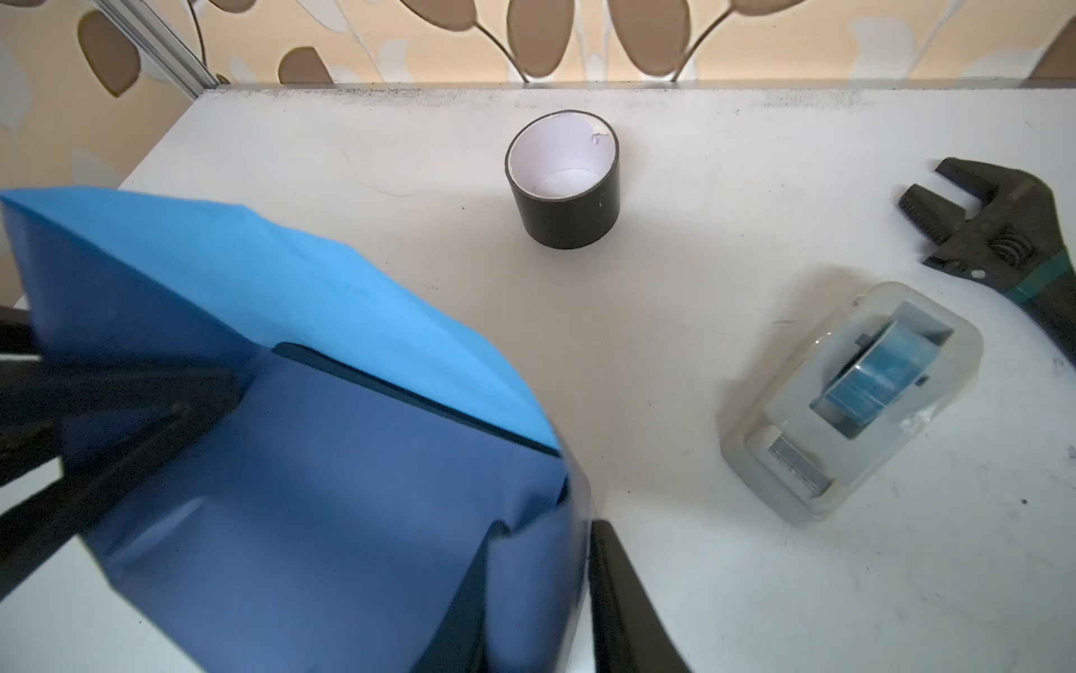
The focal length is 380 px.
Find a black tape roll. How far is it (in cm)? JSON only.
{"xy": [562, 157], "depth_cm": 31.2}
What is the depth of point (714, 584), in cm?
19.1
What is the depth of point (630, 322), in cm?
26.0
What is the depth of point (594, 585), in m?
0.084
